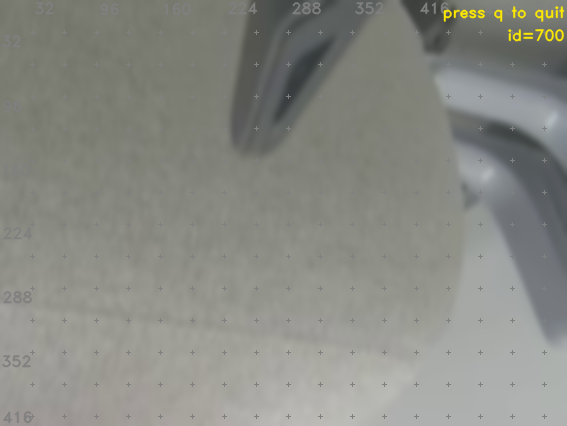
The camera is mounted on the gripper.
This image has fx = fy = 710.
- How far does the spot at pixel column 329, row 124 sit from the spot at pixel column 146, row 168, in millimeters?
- ~103 millimetres
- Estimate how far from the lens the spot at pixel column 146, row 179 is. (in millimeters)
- ~275 millimetres
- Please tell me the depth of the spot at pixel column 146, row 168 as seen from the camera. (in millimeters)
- ~276 millimetres
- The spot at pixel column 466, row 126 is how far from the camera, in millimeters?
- ~692 millimetres
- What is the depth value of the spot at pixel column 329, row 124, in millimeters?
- ~345 millimetres
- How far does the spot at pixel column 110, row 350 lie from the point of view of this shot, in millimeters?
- ~276 millimetres
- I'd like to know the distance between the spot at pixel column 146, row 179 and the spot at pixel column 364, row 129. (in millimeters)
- ~125 millimetres
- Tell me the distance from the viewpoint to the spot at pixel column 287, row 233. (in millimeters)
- ~308 millimetres
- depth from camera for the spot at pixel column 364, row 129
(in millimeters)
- ~358 millimetres
